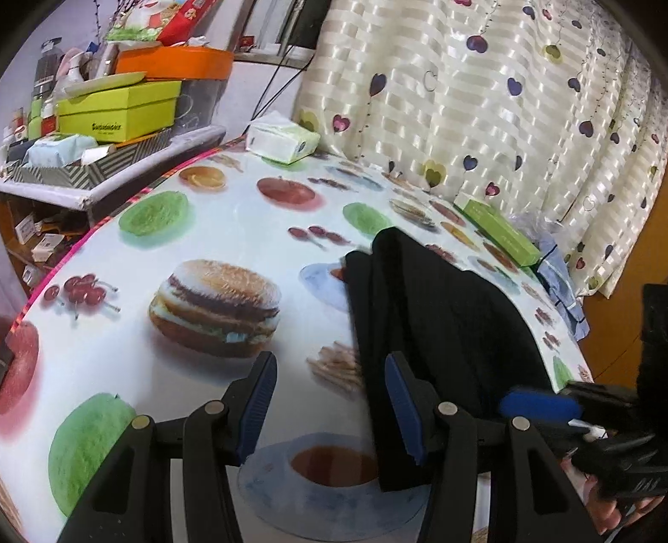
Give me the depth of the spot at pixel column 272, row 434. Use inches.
4.7 inches

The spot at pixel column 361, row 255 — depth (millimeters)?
264 millimeters

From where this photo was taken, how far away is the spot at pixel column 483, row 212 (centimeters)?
54.2 centimeters

